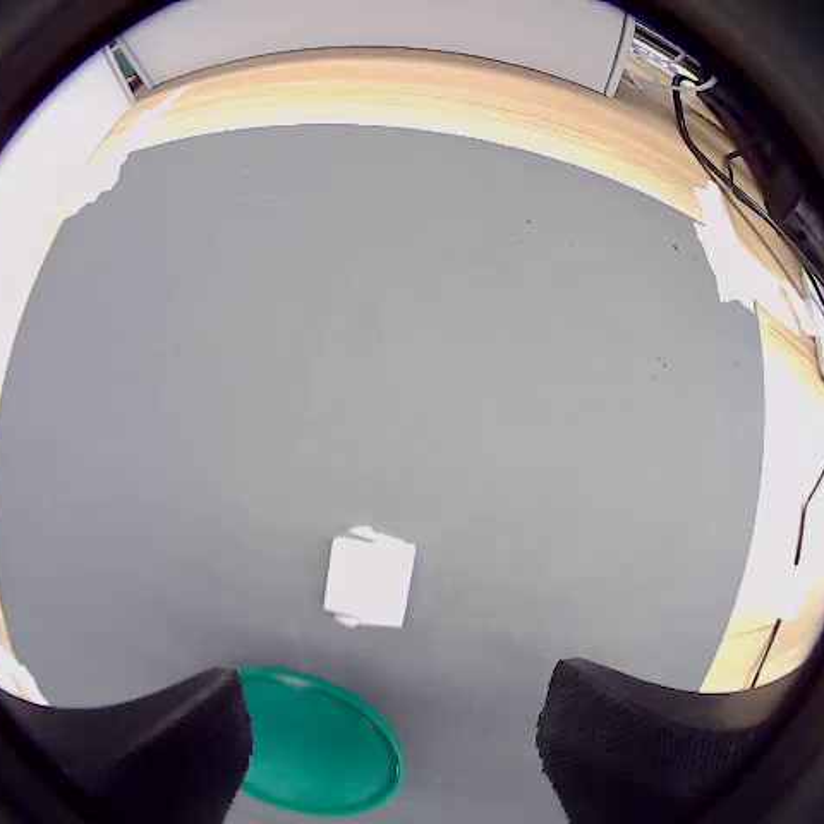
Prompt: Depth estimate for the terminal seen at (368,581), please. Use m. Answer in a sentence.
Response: Looking through the camera, the terminal seen at (368,581) is about 0.147 meters away.

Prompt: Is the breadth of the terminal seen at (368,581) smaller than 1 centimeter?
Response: no

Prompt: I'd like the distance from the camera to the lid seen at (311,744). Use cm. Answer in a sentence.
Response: Relative to the camera, the lid seen at (311,744) sits at a depth of 13.4 centimeters.

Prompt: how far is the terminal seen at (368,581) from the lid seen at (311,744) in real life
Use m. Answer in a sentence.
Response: Taking depth into account, the lid seen at (311,744) and the terminal seen at (368,581) are 0.073 meters apart.

